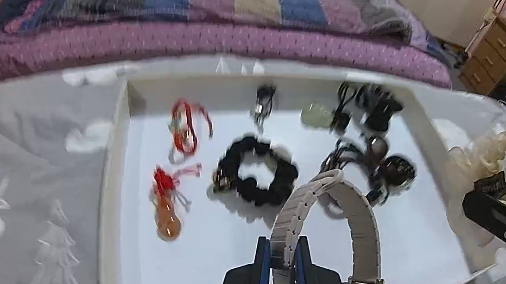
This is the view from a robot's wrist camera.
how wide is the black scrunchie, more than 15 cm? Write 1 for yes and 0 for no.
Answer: 0
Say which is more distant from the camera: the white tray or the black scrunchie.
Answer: The black scrunchie
